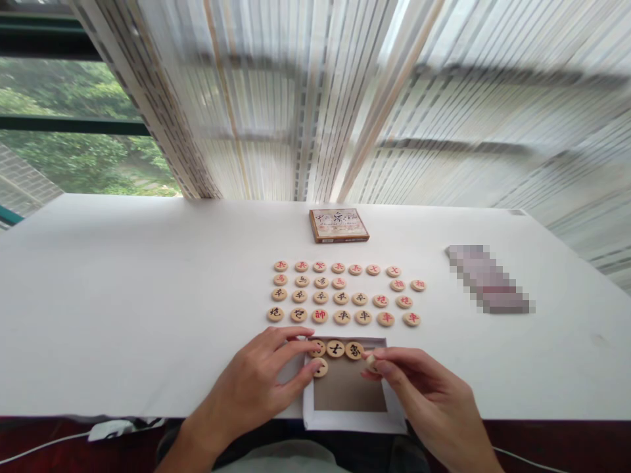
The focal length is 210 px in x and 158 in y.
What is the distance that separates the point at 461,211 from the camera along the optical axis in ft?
2.039

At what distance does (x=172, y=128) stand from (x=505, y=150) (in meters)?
0.684

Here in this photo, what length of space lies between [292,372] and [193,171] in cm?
51.1

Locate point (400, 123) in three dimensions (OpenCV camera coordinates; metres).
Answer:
(0.162, -0.291, 0.404)

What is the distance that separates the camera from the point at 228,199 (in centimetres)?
55.7

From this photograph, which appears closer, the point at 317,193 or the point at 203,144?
the point at 203,144

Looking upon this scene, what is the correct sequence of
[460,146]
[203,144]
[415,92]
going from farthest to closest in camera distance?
[460,146]
[203,144]
[415,92]

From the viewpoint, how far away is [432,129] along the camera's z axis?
0.425m

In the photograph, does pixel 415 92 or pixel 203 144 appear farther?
pixel 203 144

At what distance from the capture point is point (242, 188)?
53.7 cm

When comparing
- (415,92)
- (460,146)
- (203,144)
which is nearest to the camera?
(415,92)

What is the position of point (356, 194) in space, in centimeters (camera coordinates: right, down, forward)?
(11.2, -15.3, 57.5)

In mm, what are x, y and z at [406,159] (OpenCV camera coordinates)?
(211, -240, 493)

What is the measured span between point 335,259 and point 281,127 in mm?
358

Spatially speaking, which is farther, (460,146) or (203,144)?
(460,146)

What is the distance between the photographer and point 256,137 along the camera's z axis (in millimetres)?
417

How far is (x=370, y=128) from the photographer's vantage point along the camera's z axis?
1.207 feet

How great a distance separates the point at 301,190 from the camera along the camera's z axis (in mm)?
536

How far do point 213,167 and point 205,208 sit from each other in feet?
0.476

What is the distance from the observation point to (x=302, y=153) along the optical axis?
43.4 cm

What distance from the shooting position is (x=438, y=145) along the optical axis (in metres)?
0.461

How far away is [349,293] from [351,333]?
0.077 meters

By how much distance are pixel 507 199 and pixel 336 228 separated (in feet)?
1.752
